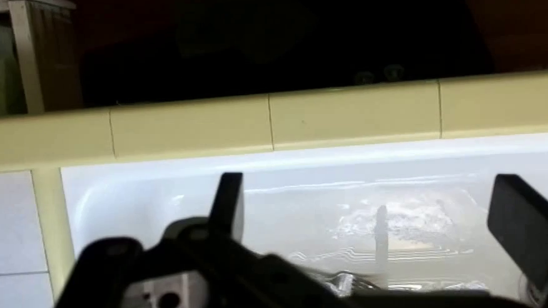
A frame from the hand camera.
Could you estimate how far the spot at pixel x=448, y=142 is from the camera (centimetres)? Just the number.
41.7
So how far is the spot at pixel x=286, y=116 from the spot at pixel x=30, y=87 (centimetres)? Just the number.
34.6
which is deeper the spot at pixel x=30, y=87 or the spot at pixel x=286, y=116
spot at pixel x=30, y=87
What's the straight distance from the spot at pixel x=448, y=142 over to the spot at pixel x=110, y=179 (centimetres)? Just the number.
34.6
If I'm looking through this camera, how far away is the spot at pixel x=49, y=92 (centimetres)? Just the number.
58.0
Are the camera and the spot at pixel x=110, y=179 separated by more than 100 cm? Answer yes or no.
No
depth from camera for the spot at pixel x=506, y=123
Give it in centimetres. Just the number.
40.5
